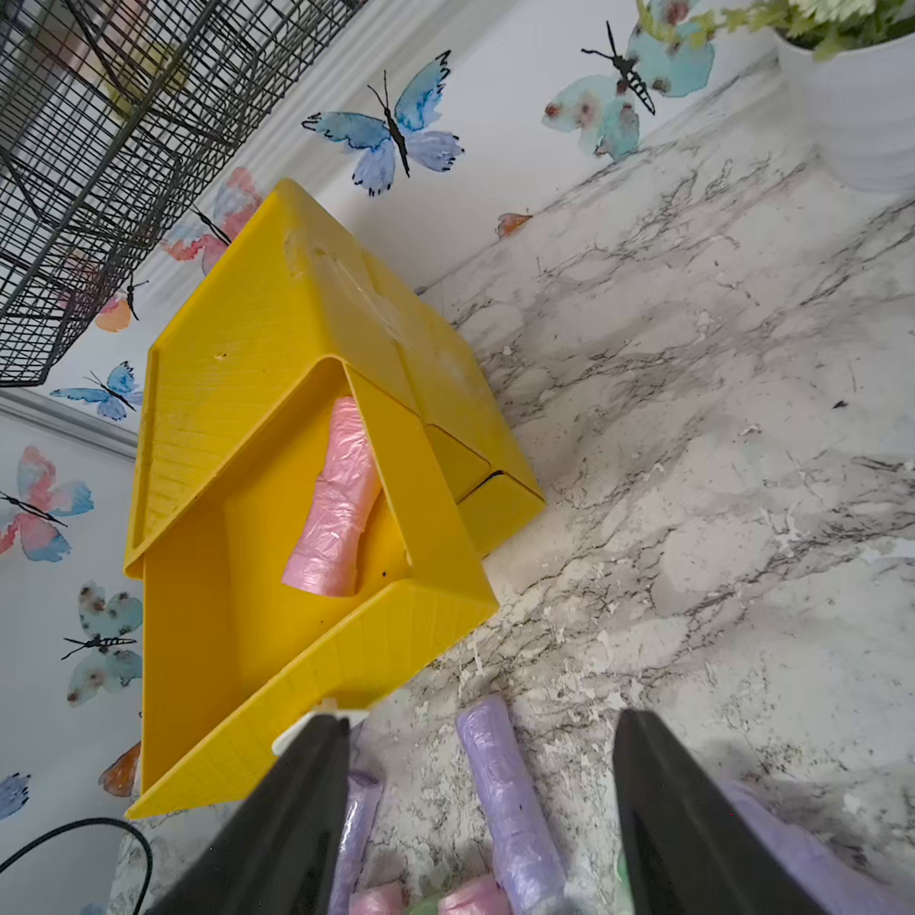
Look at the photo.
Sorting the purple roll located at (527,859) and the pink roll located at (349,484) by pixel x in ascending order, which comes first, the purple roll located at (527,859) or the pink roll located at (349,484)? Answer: The pink roll.
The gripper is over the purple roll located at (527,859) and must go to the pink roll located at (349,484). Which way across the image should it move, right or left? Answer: Left.
